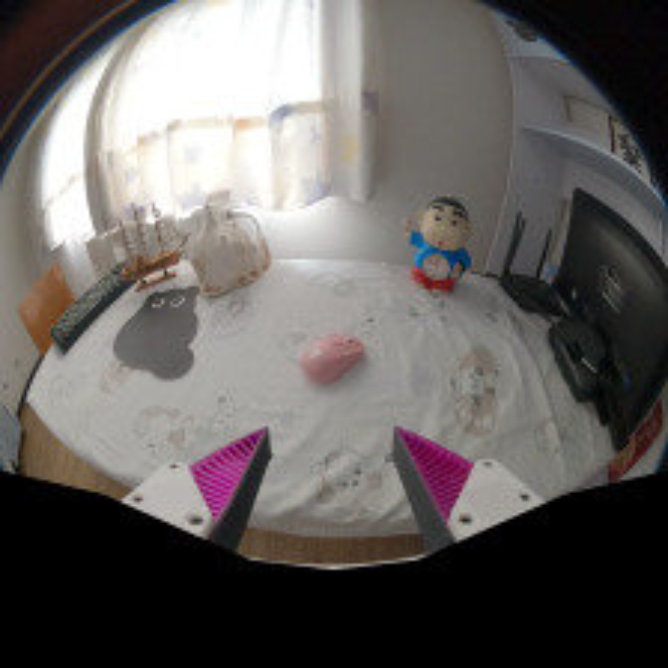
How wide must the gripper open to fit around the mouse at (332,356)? Looks like 6.0 centimetres.
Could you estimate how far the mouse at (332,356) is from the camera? It's roughly 39.2 centimetres from the lens.
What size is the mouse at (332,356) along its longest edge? It's about 9.2 centimetres long.
